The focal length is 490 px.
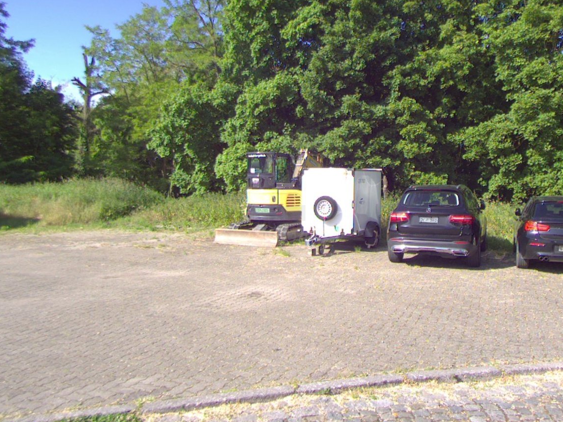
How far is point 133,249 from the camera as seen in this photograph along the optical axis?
11.8 meters

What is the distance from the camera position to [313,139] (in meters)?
23.2

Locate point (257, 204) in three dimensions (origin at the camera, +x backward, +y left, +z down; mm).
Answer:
(-14021, 649, -193)

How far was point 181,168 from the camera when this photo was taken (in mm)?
29411

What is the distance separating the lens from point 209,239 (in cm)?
1374

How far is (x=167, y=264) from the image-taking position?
988 cm

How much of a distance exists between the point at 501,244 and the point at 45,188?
59.7ft

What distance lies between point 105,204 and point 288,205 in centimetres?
915

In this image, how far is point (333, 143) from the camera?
22.0m

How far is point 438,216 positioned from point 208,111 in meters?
20.3

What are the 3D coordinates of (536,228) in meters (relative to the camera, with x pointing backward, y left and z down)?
(-8.76, -4.77, 0.31)

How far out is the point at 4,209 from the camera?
19.8 meters

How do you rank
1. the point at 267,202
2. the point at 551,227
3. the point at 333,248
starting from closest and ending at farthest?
1. the point at 551,227
2. the point at 333,248
3. the point at 267,202

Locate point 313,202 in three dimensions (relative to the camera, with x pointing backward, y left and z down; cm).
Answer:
(-1186, -81, -19)

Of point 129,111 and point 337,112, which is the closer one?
point 337,112

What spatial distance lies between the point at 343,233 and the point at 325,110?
1241cm

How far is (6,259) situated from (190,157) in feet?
64.0

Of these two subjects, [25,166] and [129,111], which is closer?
[25,166]

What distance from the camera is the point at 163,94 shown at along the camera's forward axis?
106 ft

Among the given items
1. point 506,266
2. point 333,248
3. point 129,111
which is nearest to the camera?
point 506,266

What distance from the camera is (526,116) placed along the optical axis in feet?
69.3

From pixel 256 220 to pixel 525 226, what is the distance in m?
7.97

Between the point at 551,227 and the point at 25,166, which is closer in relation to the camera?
the point at 551,227
